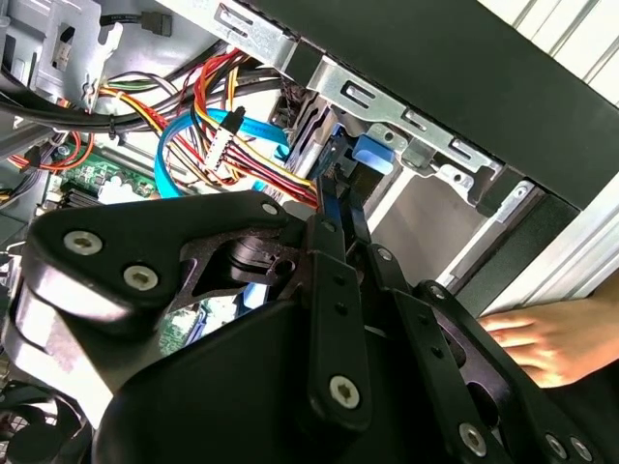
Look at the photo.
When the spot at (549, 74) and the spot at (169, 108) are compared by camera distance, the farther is the spot at (169, 108).
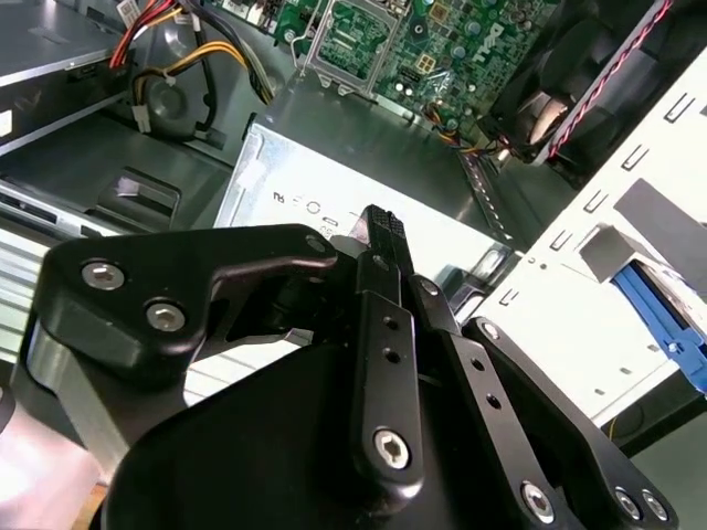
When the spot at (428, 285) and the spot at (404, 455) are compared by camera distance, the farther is the spot at (428, 285).
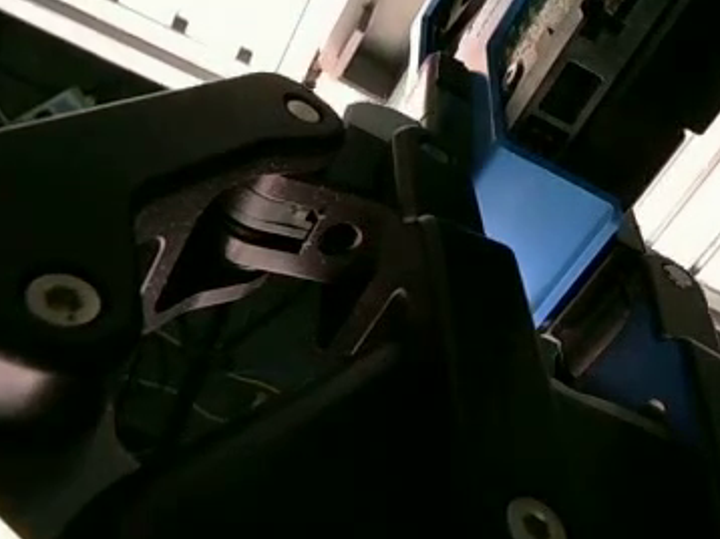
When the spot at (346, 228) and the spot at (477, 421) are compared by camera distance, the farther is the spot at (346, 228).
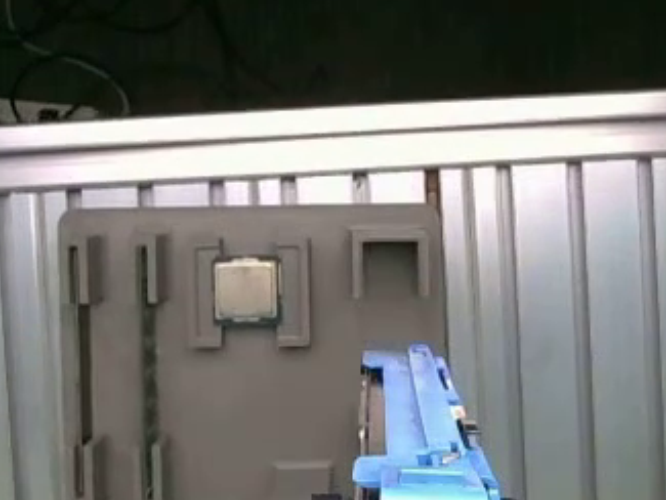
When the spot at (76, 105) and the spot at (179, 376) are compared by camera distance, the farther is the spot at (76, 105).
